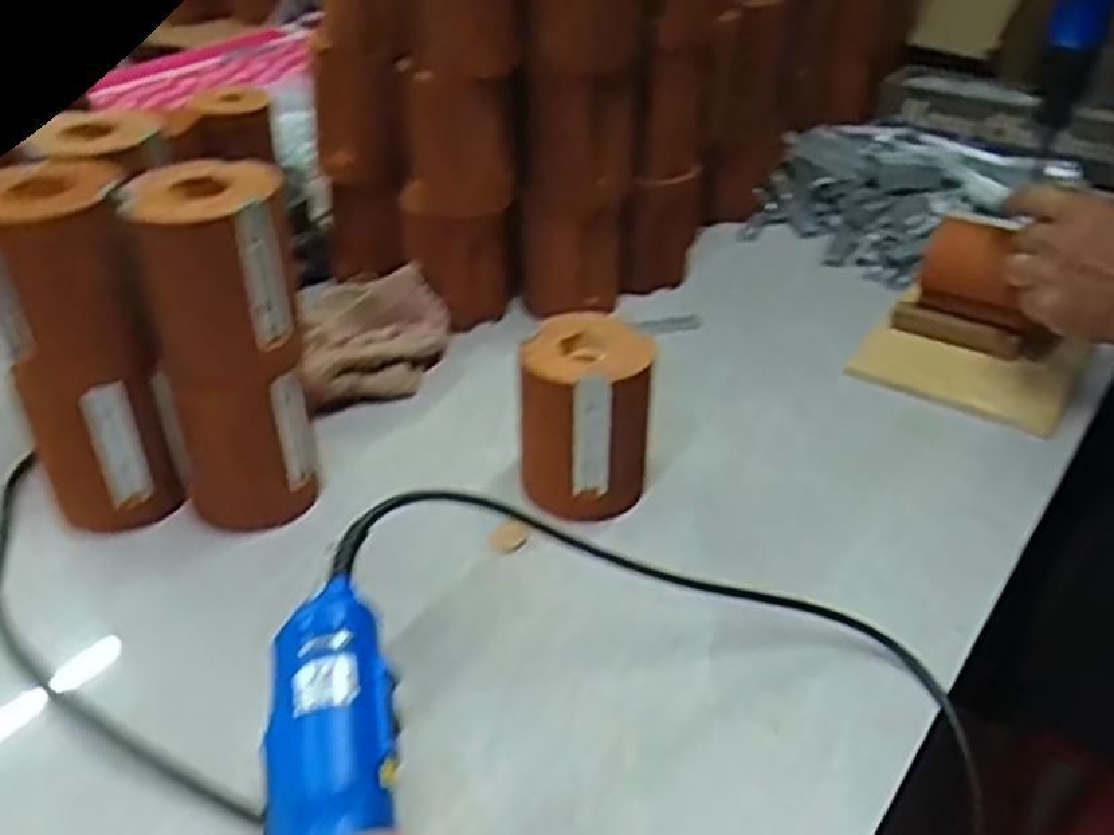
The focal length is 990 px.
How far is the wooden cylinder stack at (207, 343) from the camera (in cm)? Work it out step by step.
Opposite edges: (195, 159), (254, 531)
Actual size ≈ 21.2 cm
Size in pixels = √((254 - 195)² + (531 - 159)²) = 377 px
Distance = focal length · actual size / size in pixels = 990 · 21.2 / 377 = 55.7 cm
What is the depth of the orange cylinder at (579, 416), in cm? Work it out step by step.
Opposite edges: (587, 311), (587, 521)
Actual size ≈ 12.5 cm
Size in pixels = 521 - 311 = 210 px
Distance = focal length · actual size / size in pixels = 990 · 12.5 / 210 = 58.9 cm
